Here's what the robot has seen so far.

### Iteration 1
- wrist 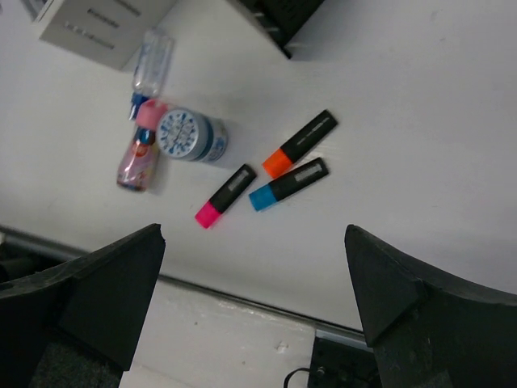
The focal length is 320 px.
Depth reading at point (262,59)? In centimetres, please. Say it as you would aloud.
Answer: forty-one centimetres
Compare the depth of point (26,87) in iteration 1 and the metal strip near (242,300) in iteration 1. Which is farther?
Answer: point (26,87) in iteration 1

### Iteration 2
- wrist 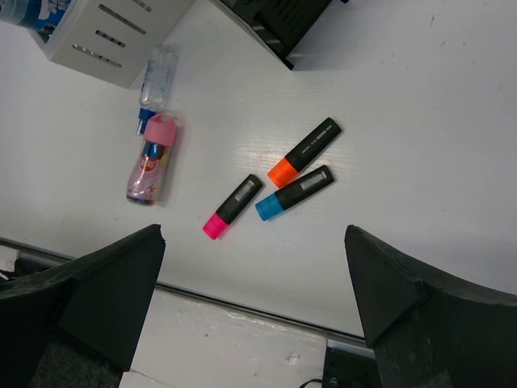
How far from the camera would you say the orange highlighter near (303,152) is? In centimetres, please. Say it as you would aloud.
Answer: thirty-nine centimetres
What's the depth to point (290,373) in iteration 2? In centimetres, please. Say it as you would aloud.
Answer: forty-one centimetres

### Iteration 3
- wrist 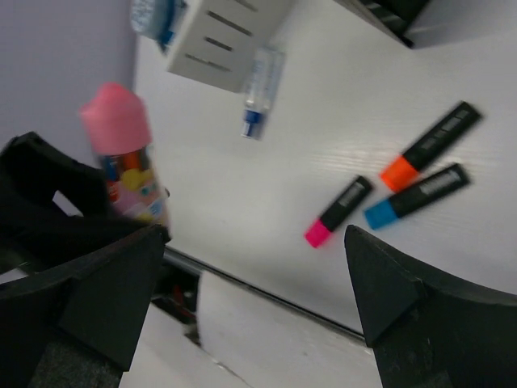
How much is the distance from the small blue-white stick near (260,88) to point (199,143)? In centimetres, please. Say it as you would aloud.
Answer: nineteen centimetres
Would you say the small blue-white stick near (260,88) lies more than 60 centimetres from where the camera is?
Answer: no

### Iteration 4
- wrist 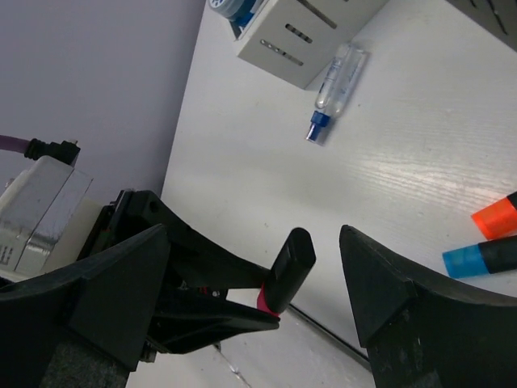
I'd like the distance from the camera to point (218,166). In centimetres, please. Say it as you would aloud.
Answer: sixty-two centimetres
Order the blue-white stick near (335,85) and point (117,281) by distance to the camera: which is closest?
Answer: point (117,281)
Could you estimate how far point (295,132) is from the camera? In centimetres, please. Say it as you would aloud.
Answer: forty-seven centimetres

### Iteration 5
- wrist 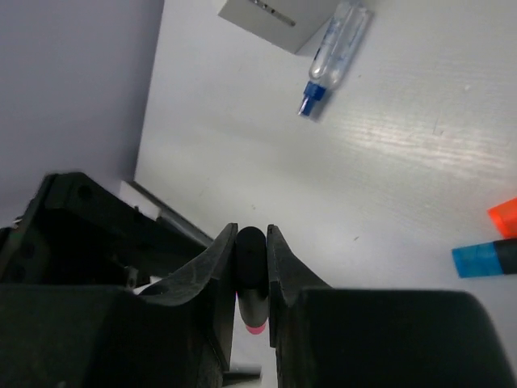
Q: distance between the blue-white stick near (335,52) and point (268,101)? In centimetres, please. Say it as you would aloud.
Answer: twelve centimetres
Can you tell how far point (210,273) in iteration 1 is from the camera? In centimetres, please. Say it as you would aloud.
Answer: forty-five centimetres
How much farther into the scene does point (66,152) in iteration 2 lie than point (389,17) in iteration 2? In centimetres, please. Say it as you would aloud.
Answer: twenty-one centimetres

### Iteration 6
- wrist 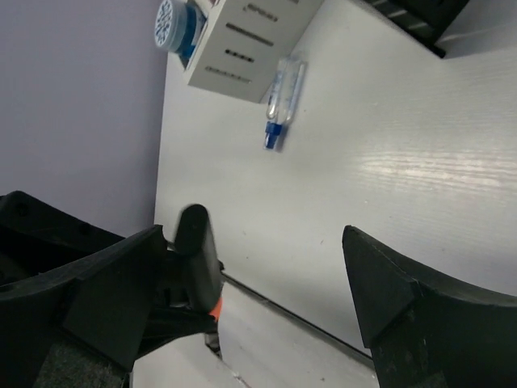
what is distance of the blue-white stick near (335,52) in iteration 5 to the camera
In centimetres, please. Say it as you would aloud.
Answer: thirty-four centimetres
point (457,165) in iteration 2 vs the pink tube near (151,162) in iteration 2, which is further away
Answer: the pink tube near (151,162) in iteration 2
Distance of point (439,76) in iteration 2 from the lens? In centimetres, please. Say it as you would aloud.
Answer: thirty-four centimetres
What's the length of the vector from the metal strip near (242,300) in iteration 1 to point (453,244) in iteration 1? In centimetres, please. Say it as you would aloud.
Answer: twenty-seven centimetres
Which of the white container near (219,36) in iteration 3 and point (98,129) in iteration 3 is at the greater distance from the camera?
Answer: the white container near (219,36) in iteration 3
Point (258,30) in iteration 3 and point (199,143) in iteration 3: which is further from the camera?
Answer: point (199,143) in iteration 3
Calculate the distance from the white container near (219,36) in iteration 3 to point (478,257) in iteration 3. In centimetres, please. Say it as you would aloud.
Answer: forty centimetres
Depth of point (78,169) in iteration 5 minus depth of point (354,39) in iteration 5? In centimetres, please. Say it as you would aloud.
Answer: thirty-three centimetres
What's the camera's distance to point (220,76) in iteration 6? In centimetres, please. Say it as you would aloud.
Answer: forty-four centimetres
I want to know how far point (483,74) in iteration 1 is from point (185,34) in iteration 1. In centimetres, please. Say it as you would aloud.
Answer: thirty-eight centimetres
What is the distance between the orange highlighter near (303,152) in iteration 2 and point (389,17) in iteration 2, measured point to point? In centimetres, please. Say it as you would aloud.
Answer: eighteen centimetres
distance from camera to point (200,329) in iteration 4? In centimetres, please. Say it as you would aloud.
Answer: twenty-one centimetres
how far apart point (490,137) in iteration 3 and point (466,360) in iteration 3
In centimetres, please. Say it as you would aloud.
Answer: twenty-eight centimetres
